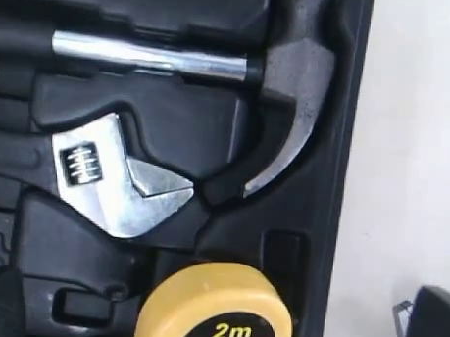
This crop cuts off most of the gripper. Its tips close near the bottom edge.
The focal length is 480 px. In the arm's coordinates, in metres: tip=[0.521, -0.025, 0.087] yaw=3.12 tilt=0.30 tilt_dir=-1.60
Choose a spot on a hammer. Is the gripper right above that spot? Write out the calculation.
Hammer: pixel (297, 83)
Spot straight below the gripper: (208, 272)
Gap right in the picture ~ 0.034 m
Gap up in the picture ~ 0.073 m
Picture right, in the arm's axes = (cos(yaw), sin(yaw)) = (cos(3.12), sin(3.12)) = (-1.000, 0.022)
Picture up, in the arm's axes = (-sin(yaw), cos(yaw)) = (-0.022, -1.000)
Move = gap right * picture right + gap up * picture up = 0.034 * (-1.000, 0.022) + 0.073 * (-0.022, -1.000) = (-0.036, -0.072) m
Target = tip + move = (0.521, -0.025) + (-0.036, -0.072) = (0.485, -0.097) m
Length of the move = sqrt((-0.036)**2 + (-0.072)**2) = 0.080 m
Lined up (within 0.02 m)? 0.080 >= 0.02, so no
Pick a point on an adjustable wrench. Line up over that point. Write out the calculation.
Adjustable wrench: pixel (107, 176)
Spot straight below the gripper: (208, 272)
Gap right in the picture ~ -0.041 m
Gap up in the picture ~ 0.034 m
Picture right, in the arm's axes = (cos(yaw), sin(yaw)) = (cos(3.12), sin(3.12)) = (-1.000, 0.022)
Picture up, in the arm's axes = (-sin(yaw), cos(yaw)) = (-0.022, -1.000)
Move = gap right * picture right + gap up * picture up = -0.041 * (-1.000, 0.022) + 0.034 * (-0.022, -1.000) = (0.040, -0.035) m
Target = tip + move = (0.521, -0.025) + (0.040, -0.035) = (0.561, -0.060) m
Length of the move = sqrt(0.040**2 + (-0.035)**2) = 0.053 m
Lined up before moving (within 0.02 m)? 0.053 >= 0.02, so no
